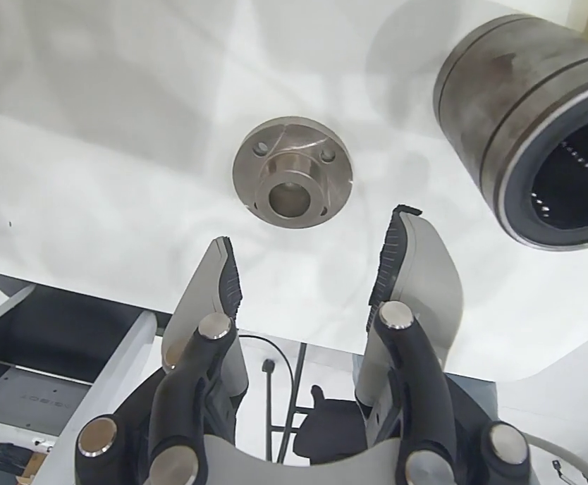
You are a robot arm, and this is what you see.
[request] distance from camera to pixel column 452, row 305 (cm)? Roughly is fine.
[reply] 10
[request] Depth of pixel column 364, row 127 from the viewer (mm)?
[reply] 146
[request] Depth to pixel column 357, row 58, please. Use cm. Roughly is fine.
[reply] 13
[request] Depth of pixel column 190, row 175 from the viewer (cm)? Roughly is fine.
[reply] 17
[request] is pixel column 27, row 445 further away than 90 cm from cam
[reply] no
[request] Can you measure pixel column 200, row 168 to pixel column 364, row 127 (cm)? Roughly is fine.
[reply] 8
